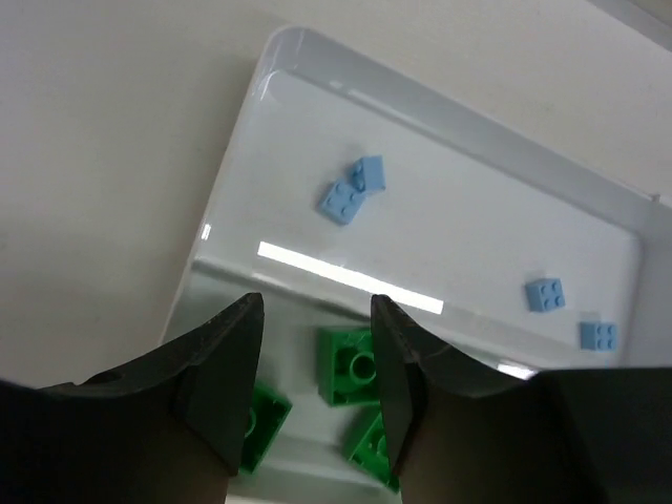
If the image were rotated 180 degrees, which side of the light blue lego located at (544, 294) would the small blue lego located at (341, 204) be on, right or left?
right
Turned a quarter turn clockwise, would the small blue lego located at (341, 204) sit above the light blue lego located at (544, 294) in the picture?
yes
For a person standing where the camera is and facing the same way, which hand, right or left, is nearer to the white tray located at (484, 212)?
right
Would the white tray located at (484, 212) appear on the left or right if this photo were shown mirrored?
left
